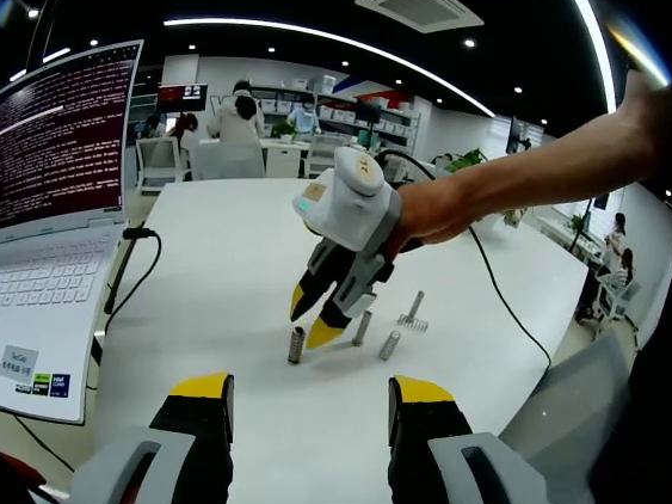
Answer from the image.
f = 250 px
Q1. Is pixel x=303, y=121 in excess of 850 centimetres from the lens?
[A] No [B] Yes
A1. [A]

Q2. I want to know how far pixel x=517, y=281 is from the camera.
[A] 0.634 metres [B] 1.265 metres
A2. [A]

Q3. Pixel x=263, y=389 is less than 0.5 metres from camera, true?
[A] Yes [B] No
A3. [A]

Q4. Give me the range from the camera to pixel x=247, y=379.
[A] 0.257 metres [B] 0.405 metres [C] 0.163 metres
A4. [A]

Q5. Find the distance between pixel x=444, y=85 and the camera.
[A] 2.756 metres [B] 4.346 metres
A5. [B]

